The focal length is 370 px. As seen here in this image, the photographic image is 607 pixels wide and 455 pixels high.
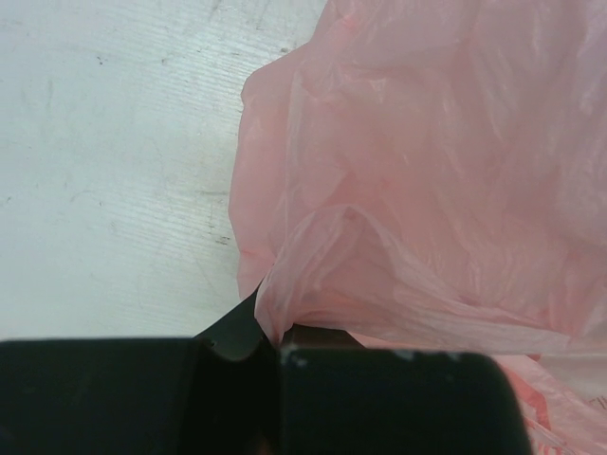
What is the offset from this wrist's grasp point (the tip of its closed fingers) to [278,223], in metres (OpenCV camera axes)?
(-0.010, -0.023, 0.094)

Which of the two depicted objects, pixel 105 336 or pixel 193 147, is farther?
pixel 105 336

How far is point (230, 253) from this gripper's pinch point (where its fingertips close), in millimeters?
123

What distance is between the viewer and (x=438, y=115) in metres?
0.236

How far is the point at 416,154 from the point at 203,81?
144 mm

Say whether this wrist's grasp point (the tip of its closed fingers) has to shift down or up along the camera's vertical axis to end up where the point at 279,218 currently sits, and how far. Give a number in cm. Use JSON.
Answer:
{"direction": "up", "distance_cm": 2.6}

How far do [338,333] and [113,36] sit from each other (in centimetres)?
23.5

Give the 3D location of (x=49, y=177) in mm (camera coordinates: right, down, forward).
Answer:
(-166, -36, 243)

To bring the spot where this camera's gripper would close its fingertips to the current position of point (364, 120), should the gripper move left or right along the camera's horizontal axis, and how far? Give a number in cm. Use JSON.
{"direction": "right", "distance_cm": 4.4}

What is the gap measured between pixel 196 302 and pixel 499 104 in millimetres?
244

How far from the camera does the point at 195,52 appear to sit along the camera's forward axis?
0.758ft

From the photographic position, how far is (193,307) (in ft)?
0.891

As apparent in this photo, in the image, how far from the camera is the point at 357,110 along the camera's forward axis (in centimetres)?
23.0

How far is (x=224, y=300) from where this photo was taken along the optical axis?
272 mm

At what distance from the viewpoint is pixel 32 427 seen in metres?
0.030

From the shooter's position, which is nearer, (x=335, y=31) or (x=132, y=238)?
(x=335, y=31)

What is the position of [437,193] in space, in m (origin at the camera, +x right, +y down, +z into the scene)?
(0.087, -0.024, 0.239)

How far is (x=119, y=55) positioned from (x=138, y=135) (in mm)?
49

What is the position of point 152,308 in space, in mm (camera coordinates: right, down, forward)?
(-108, 56, 269)

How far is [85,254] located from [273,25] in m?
0.198

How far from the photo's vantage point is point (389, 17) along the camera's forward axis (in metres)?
0.223

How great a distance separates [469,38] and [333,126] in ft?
0.321

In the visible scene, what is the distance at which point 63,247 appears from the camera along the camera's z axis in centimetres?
25.4

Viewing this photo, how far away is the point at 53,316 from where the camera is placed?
26.6 cm
